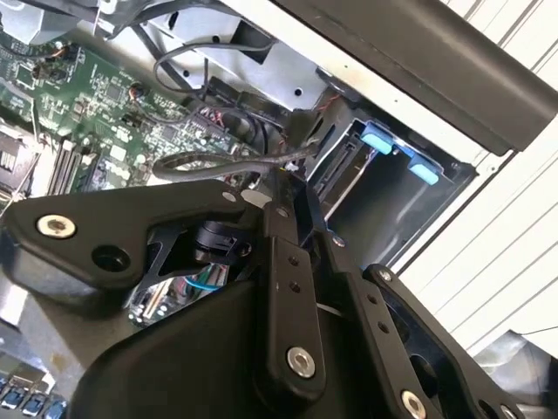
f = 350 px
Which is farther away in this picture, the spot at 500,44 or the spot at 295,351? spot at 500,44
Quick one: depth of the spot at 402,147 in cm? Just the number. 19.0
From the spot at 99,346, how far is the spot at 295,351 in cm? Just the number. 3.6
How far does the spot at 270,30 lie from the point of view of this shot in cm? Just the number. 14.8
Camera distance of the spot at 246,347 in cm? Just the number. 7.2
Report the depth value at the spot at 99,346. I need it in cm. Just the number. 6.3
